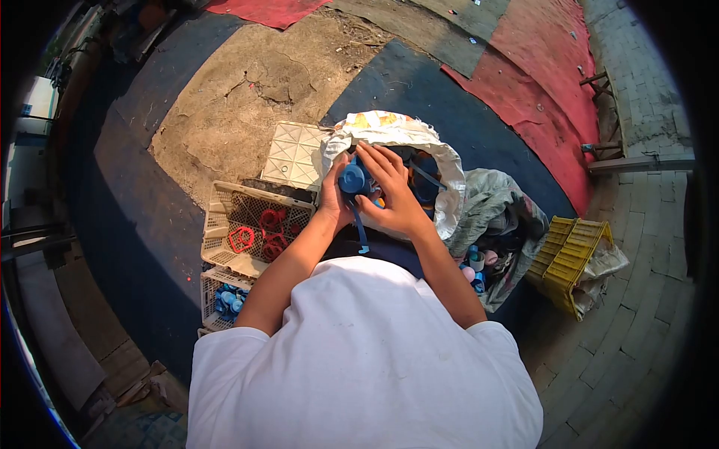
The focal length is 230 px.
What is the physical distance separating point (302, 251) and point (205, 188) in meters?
1.423

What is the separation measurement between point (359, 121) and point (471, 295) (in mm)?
486

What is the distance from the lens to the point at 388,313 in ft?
0.863

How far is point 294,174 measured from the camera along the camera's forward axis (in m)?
1.100

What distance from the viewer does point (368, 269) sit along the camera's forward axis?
36.0 cm

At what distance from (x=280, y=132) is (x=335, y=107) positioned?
49.2cm

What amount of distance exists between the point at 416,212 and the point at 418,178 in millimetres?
285

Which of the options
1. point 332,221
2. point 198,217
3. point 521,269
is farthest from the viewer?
point 198,217

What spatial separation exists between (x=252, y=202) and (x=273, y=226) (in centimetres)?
15.6

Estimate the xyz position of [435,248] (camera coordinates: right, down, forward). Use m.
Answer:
(0.143, 0.039, 0.377)

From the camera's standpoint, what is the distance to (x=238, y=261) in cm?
91.1

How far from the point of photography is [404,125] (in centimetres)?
53.0

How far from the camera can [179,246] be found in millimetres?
1467

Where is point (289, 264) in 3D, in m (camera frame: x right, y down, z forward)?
(-0.113, 0.072, 0.405)

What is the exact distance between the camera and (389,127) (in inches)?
20.35

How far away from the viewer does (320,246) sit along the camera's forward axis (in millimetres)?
431

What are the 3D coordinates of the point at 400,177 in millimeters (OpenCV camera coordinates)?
(81, -81, 377)

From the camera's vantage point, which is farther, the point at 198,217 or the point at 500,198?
the point at 198,217

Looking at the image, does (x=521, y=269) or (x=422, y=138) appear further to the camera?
(x=521, y=269)

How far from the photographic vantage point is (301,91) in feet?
4.440

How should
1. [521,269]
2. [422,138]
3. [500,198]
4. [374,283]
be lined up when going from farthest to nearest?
1. [521,269]
2. [500,198]
3. [422,138]
4. [374,283]

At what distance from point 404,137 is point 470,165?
3.923 ft

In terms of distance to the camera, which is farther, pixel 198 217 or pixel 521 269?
pixel 198 217
